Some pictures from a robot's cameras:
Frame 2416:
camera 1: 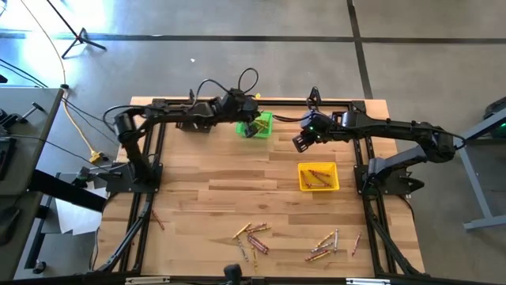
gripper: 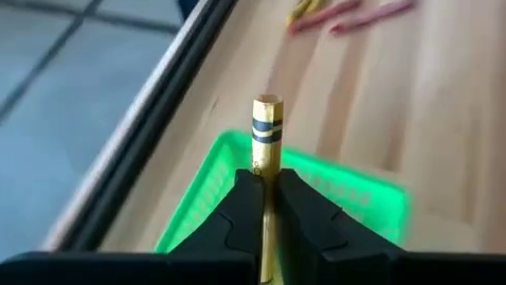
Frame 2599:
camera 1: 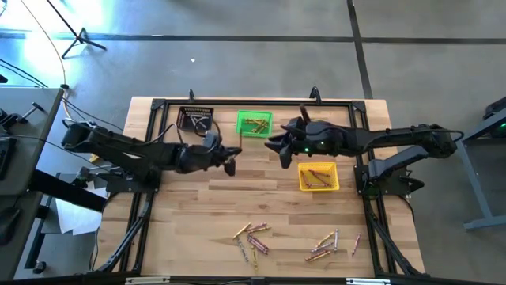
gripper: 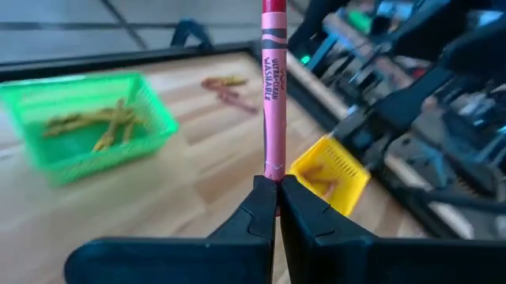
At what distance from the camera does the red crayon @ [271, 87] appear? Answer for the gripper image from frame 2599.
It's 9.1 cm away.
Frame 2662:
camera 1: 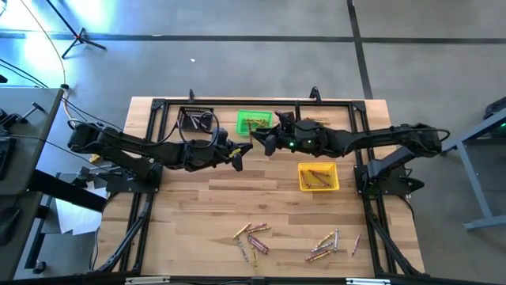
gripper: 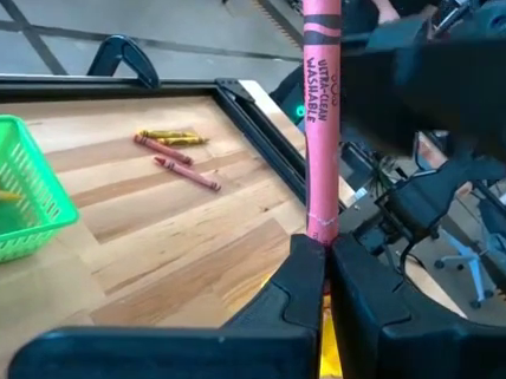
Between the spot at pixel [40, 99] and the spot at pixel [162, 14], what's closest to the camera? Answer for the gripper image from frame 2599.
That's the spot at pixel [40, 99].
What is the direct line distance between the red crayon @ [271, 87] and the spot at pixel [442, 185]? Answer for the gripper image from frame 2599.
Looks like 339.6 cm.
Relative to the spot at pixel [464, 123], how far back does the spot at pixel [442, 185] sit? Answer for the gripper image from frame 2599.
My estimate is 126.9 cm.
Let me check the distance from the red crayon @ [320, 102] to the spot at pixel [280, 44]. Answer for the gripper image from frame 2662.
Straight line: 442.8 cm.
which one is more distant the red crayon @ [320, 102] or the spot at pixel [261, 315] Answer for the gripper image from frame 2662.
The red crayon @ [320, 102] is the farther one.
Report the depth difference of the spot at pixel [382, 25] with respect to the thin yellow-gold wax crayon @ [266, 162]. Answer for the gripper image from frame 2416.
22.2 cm, approximately.
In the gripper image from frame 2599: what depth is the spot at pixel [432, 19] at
I'd say 15.4 cm.
